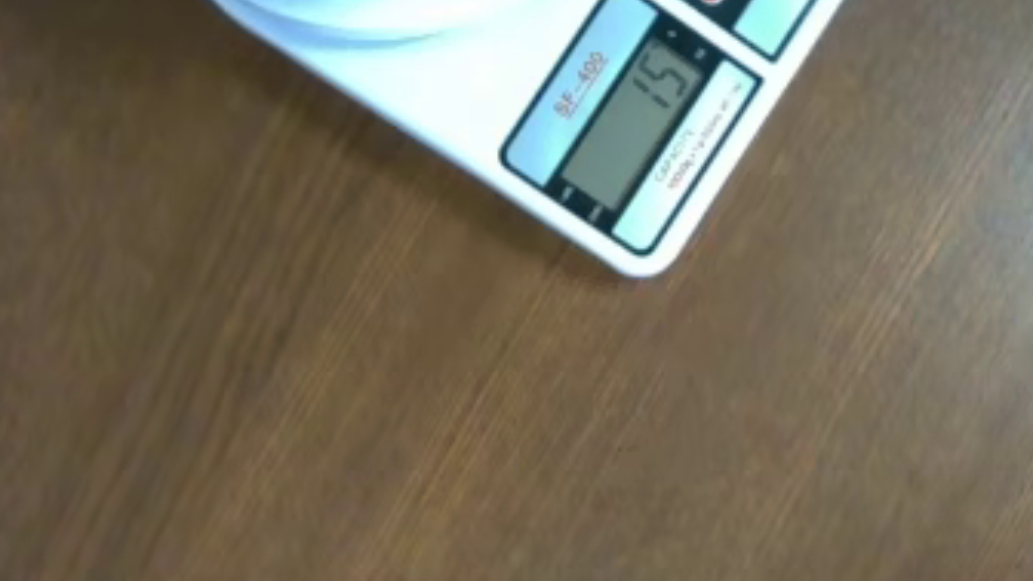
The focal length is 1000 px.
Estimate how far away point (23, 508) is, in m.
0.316
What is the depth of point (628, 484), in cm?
32.0
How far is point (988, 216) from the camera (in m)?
0.327
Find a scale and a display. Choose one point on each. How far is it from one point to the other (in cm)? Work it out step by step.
Scale: pixel (579, 47), depth: about 30.4 cm
Display: pixel (662, 78), depth: about 30.8 cm
Offset across the image: about 2.7 cm
Depth offset = 30.8 - 30.4 = 0.4 cm
Distance = sqrt(offset across the image^2 + depth offset^2) = sqrt(2.7^2 + 0.4^2) = 2.7 cm
